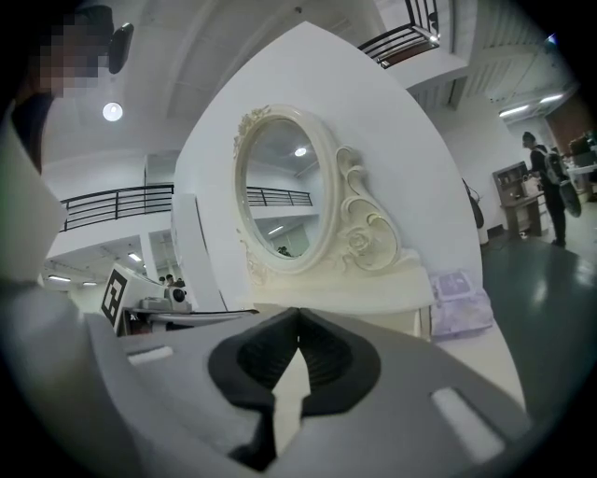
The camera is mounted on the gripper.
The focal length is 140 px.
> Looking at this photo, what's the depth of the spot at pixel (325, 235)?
The camera is 38 centimeters from the spot at pixel (325, 235).
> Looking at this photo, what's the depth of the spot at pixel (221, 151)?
The camera is 80 centimeters from the spot at pixel (221, 151).
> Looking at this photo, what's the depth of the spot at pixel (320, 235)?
The camera is 39 centimeters from the spot at pixel (320, 235).
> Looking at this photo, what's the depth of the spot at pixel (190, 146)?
The camera is 141 centimeters from the spot at pixel (190, 146).
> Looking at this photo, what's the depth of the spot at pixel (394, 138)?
The camera is 26 centimeters from the spot at pixel (394, 138).
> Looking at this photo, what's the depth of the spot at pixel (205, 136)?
The camera is 101 centimeters from the spot at pixel (205, 136).
